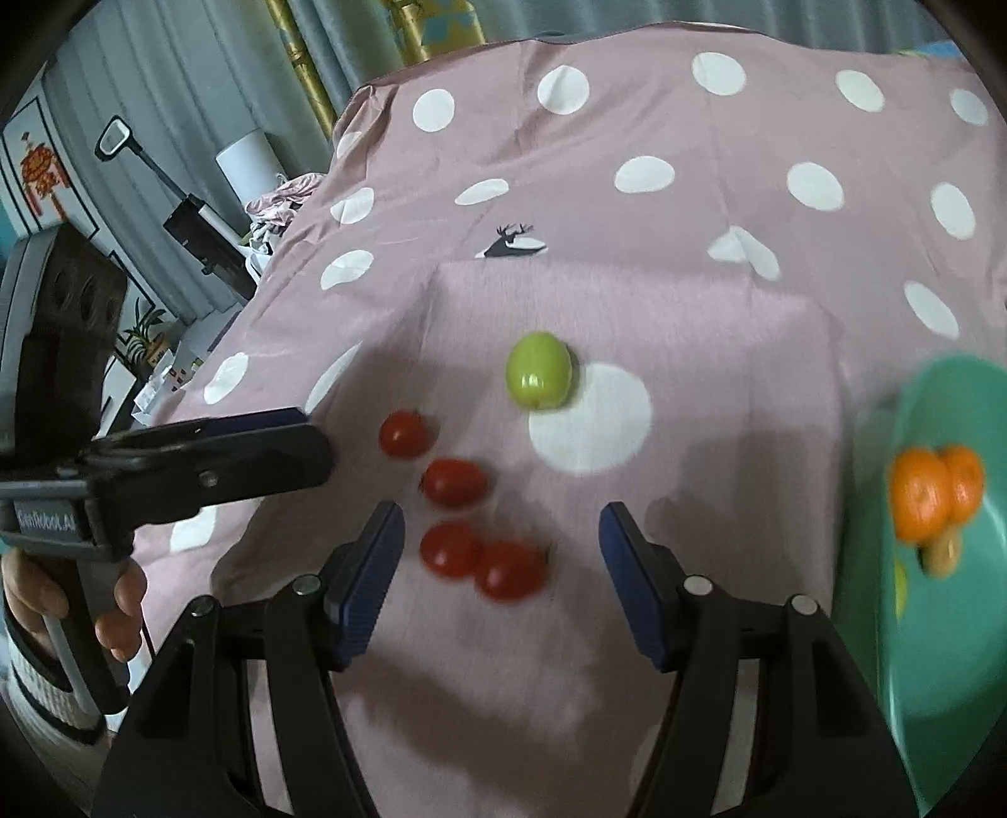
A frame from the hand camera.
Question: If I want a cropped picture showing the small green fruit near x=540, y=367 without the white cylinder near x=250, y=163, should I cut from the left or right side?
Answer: left

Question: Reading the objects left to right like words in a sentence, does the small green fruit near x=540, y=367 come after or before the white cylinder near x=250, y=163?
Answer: after

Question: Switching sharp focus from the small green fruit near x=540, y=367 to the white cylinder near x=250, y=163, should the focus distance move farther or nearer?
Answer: farther

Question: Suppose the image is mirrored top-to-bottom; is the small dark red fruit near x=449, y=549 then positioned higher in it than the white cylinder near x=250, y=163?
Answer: yes

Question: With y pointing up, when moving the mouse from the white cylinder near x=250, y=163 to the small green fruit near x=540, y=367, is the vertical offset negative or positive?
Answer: negative

